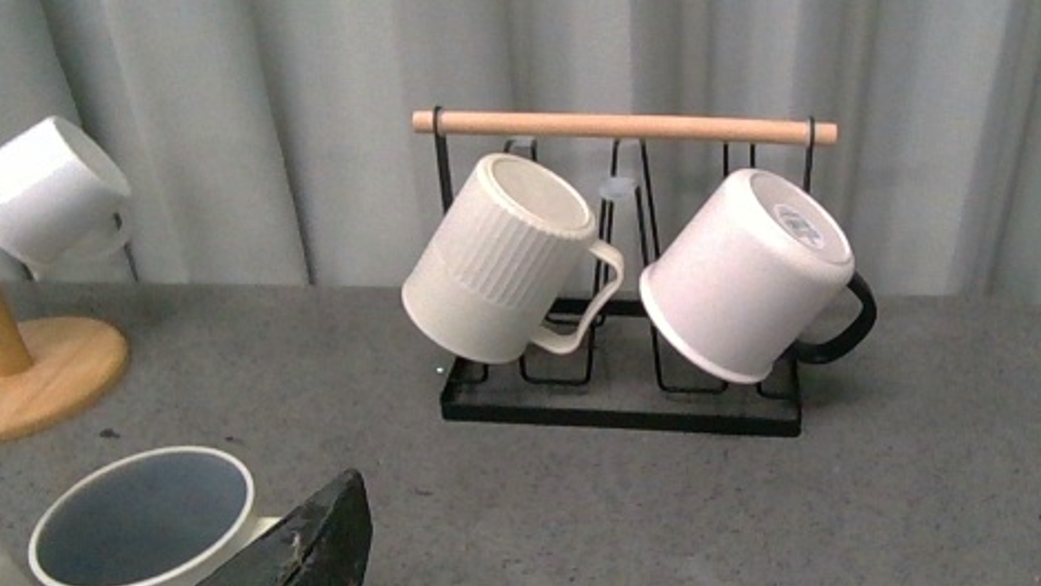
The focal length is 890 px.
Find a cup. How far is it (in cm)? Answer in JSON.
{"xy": [516, 234], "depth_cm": 46.5}
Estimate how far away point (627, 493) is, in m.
0.499
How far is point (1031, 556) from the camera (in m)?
0.458
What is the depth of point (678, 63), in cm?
64.8
